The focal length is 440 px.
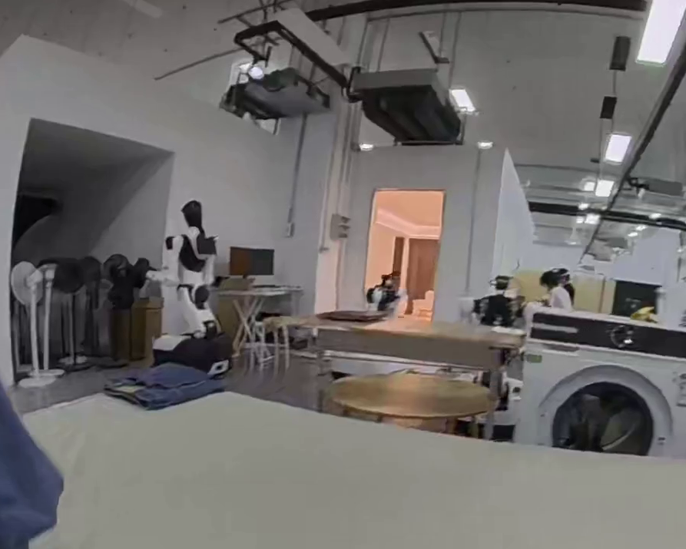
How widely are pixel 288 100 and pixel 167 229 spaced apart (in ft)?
7.86

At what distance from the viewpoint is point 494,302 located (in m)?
2.62

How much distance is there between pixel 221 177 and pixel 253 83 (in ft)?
4.22

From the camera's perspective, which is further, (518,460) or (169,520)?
(518,460)

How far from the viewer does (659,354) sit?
3.401 feet

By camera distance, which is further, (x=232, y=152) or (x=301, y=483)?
(x=232, y=152)

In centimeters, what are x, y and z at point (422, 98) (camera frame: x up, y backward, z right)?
(223.3, -526.3, 85.0)

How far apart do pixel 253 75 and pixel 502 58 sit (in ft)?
13.47

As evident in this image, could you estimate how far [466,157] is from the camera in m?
6.29

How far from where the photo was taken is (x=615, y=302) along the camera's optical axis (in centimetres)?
632.4

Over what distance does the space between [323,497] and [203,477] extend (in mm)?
203

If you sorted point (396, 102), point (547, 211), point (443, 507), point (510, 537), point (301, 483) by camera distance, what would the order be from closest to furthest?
point (510, 537), point (443, 507), point (301, 483), point (396, 102), point (547, 211)

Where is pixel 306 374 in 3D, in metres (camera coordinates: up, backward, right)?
(-0.942, -4.199, -0.375)

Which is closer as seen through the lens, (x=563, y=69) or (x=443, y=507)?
(x=443, y=507)

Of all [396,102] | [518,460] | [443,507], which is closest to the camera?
[443,507]

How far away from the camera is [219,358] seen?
377.1cm

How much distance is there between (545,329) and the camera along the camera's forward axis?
121.0 cm

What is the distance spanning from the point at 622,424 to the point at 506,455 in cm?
67.0

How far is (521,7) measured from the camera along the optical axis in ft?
17.48

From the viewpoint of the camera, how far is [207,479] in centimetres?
61.8

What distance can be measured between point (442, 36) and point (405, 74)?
6.848ft

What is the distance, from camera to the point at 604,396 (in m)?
1.14

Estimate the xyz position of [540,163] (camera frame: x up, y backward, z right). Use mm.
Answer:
(2394, -8061, 3743)
